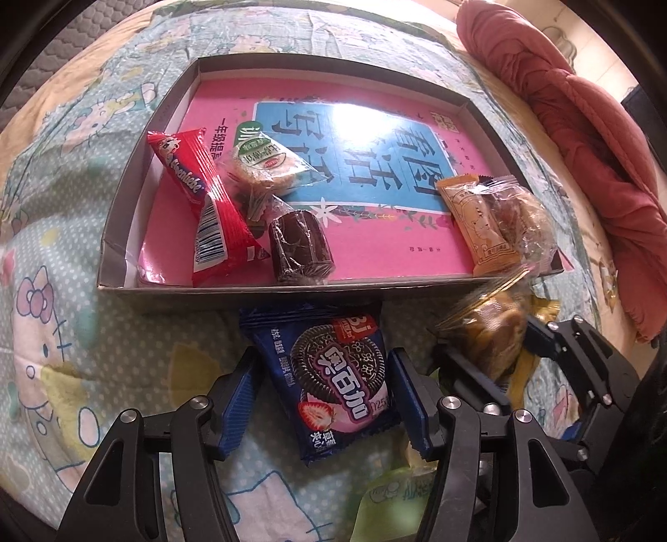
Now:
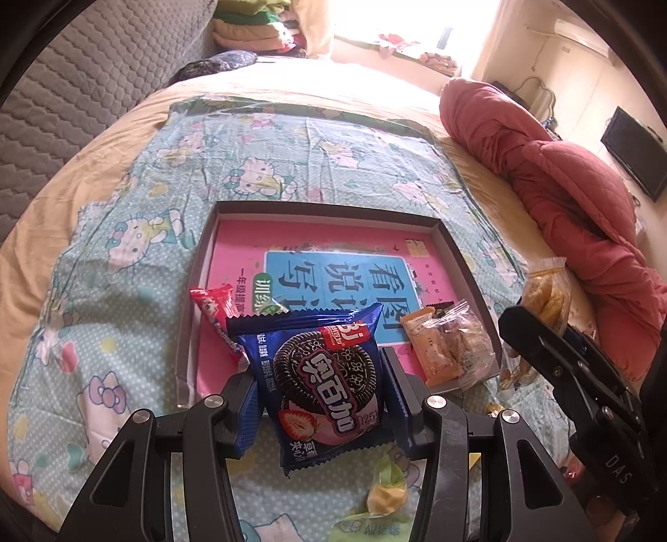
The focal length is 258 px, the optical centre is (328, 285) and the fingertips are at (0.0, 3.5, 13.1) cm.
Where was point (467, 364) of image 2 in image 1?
[528, 247]
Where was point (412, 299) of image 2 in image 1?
[445, 168]
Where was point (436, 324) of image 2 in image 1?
[486, 192]
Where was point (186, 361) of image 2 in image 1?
[127, 226]
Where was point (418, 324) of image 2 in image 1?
[461, 189]
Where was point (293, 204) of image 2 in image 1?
[292, 56]
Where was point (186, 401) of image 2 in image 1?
[118, 283]
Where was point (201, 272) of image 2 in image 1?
[168, 122]
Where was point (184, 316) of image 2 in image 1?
[132, 164]
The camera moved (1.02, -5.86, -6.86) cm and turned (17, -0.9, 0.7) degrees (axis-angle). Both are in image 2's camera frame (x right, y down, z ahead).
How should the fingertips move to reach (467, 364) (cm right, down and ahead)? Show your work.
Same point in image 1: (528, 247)
Lens distortion: too large to triangulate
Depth ≈ 20.0 cm
Right of the camera ≈ 12.5 cm
Down from the camera ≈ 7.1 cm
From the fingertips = (right, down, depth) - fingertips = (12.5, 7.1, 20.0) - (0.0, 3.5, 13.1) = (12.5, 3.6, 6.9) cm
Between the fingers? no
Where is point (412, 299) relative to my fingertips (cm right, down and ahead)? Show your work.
Same point in image 1: (445, 168)
Lens distortion: too large to triangulate
Depth ≈ 27.7 cm
Right of the camera ≈ 9.3 cm
Down from the camera ≈ 1.6 cm
From the fingertips = (right, down, depth) - fingertips = (9.3, 1.6, 27.7) - (0.0, 3.5, 13.1) = (9.3, -1.9, 14.6) cm
Between the fingers? no
